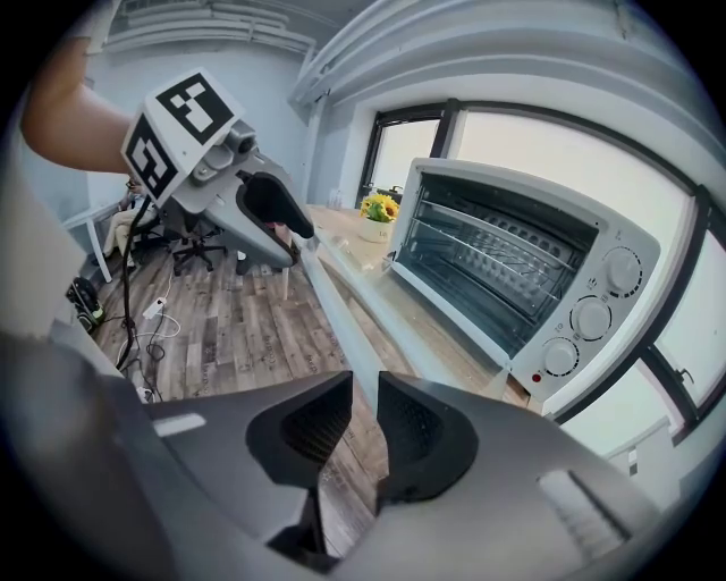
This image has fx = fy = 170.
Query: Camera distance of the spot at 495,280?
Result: 413 mm, roughly.
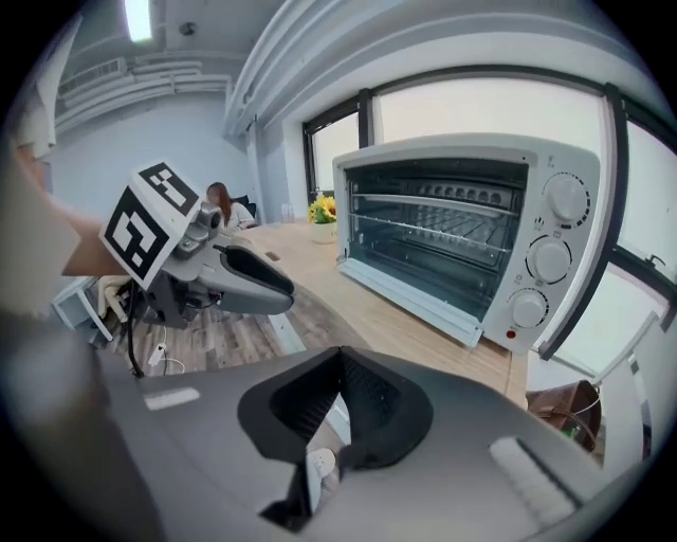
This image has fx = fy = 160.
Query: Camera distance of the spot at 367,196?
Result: 315 mm, roughly.
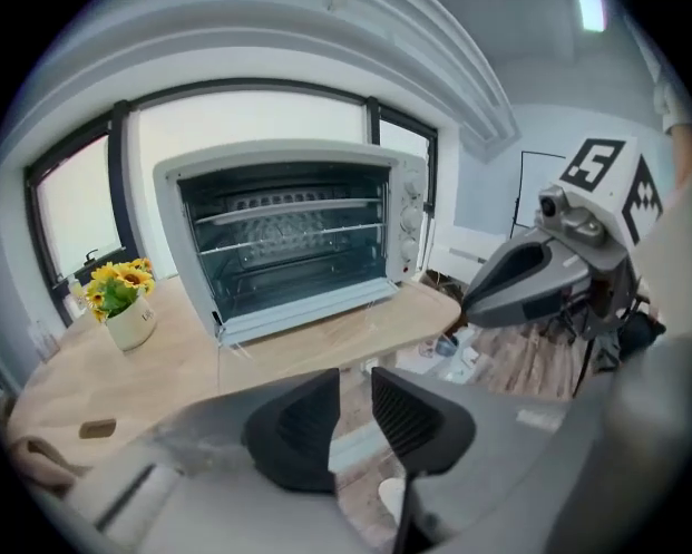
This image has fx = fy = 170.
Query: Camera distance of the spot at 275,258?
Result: 466 mm, roughly.
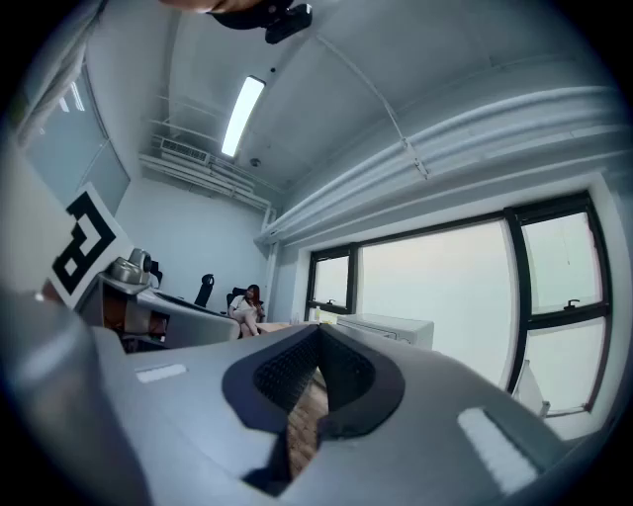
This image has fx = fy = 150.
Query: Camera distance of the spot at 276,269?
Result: 2895 mm, roughly.
